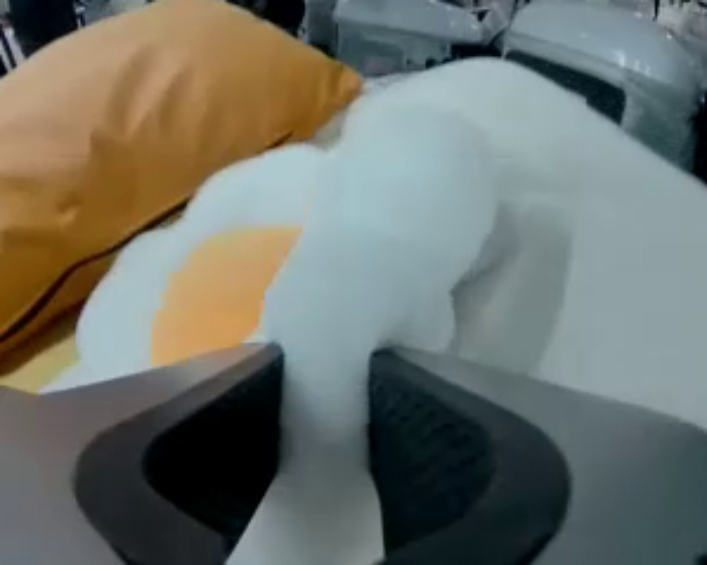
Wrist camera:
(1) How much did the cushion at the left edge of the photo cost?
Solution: The photo doesn't show its price, so I can't tell.
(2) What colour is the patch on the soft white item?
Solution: Yellow-orange
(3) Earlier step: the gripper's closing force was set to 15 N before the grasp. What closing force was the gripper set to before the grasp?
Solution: The closing force was set to 15 N.
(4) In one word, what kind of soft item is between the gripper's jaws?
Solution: Plush
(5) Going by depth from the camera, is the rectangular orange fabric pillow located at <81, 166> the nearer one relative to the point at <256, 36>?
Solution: Yes.
